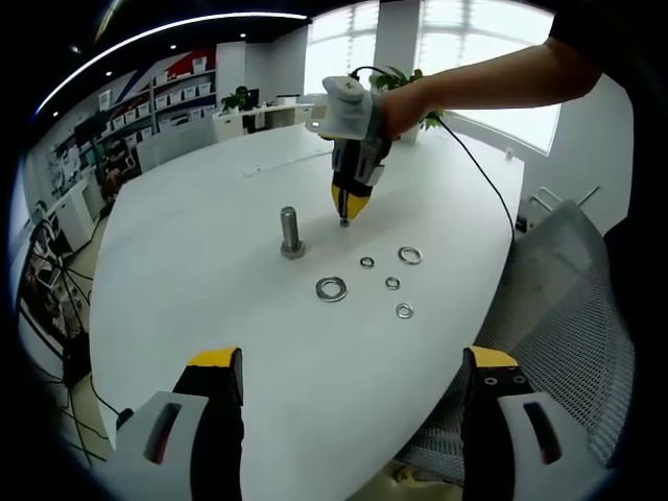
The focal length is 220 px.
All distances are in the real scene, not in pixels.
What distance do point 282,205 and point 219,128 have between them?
7.917 feet

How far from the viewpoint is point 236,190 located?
42.9 cm

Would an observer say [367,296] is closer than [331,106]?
No

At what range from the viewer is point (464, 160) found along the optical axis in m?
0.806

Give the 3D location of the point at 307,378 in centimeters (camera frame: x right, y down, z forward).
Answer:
(-3.3, 10.8, 17.0)

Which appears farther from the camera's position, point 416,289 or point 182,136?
point 182,136

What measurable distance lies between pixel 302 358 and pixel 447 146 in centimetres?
118.5

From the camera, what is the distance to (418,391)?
0.164m

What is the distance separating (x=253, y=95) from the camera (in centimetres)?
230.0

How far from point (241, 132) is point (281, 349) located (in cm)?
272.9

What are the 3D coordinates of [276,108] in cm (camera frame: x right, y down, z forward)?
(-93.1, -197.8, 237.7)

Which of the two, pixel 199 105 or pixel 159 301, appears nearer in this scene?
pixel 159 301

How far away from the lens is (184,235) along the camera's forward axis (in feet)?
1.000

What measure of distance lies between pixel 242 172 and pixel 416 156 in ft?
1.934

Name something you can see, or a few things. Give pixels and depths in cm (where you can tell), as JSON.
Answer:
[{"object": "mesh chair", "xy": [569, 314]}, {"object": "small bolt", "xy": [343, 221], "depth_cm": 34.2}, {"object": "large steel bolt", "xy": [290, 233], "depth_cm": 26.2}]

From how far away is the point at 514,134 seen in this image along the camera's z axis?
1.617 metres

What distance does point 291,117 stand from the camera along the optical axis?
2.683m

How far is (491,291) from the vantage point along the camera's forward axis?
0.257 metres
